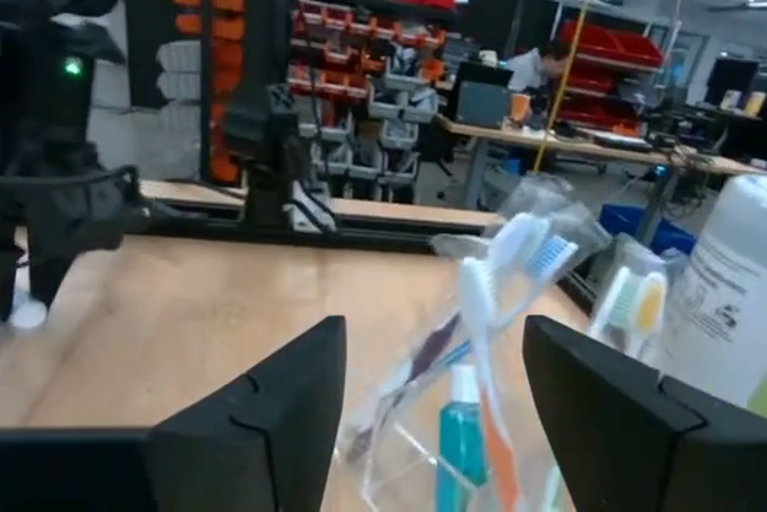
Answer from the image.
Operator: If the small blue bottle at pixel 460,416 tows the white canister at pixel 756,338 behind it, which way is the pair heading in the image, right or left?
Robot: Left.
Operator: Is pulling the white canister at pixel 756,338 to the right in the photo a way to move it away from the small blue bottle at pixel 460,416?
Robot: Yes.
